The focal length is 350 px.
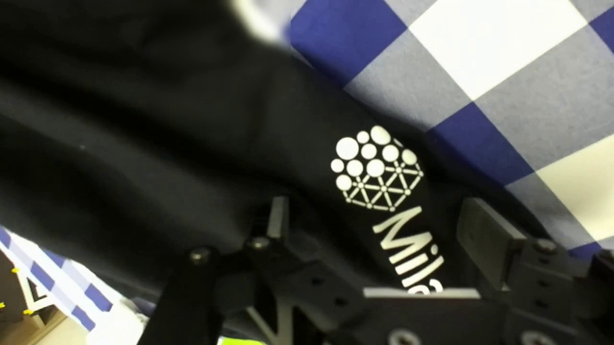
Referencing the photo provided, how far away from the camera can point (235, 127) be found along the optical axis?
153 mm

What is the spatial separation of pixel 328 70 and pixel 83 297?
0.45m

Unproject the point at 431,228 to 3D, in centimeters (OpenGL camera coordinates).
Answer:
(5.3, -2.4, -14.9)

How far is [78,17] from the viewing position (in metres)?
0.14

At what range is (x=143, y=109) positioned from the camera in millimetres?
148

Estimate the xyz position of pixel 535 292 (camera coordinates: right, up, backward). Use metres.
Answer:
(0.059, -0.031, -0.091)

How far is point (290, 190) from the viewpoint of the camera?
0.16 m

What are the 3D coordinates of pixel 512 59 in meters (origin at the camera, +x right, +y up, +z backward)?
(0.077, 0.043, -0.132)

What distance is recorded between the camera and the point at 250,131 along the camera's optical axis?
153mm

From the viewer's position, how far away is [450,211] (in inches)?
5.94

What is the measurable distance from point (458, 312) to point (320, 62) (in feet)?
0.39

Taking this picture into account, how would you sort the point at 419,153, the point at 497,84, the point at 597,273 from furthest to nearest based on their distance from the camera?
1. the point at 419,153
2. the point at 497,84
3. the point at 597,273

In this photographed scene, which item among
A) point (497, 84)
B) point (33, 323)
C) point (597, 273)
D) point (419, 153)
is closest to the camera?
point (597, 273)

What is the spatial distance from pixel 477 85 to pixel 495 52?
0.52 inches

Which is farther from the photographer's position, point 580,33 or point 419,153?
point 419,153

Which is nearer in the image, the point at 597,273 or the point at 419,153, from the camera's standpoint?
the point at 597,273

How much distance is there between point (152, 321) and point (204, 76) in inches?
3.99

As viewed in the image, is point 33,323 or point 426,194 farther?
point 33,323

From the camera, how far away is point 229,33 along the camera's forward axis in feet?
0.51

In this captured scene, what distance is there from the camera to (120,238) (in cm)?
15.0

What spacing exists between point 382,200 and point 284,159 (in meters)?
0.04

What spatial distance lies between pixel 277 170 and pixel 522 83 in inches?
4.06

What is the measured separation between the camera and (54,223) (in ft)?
0.46
